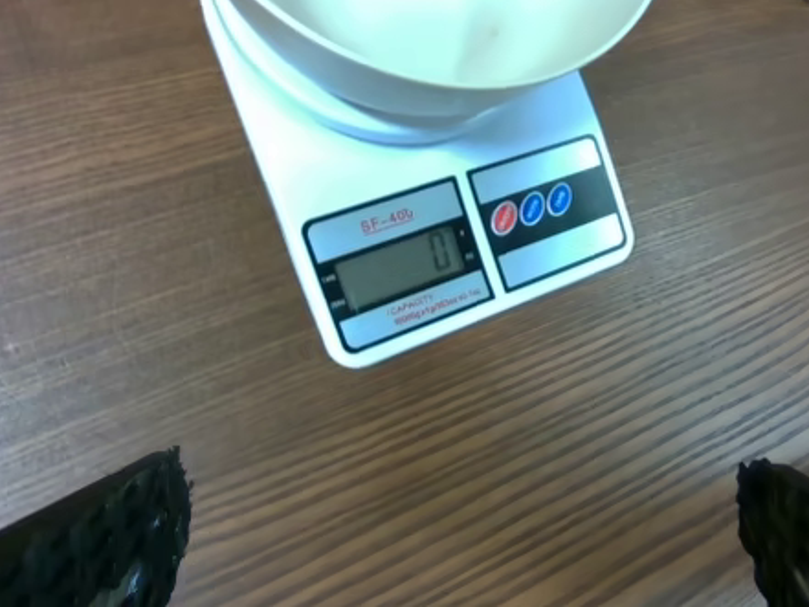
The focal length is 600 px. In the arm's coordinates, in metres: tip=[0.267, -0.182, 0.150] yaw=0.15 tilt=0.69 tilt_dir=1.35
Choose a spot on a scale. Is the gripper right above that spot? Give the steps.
Scale: pixel (454, 219)
Where the gripper would land: (364, 423)
Error right in the picture ≈ 0.031 m
Error up in the picture ≈ 0.086 m
Picture right, in the arm's axes = (cos(yaw), sin(yaw)) = (cos(0.15), sin(0.15)) = (0.989, 0.149)
Picture up, in the arm's axes = (-sin(yaw), cos(yaw)) = (-0.149, 0.989)
Move = error right * picture right + error up * picture up = 0.031 * (0.989, 0.149) + 0.086 * (-0.149, 0.989) = (0.018, 0.090) m
Target = tip + move = (0.267, -0.182) + (0.018, 0.090) = (0.285, -0.092) m
Length of the move = sqrt(0.018^2 + 0.090^2) = 0.092 m
Lined up (within 0.02 m)? 0.092 >= 0.02, so no
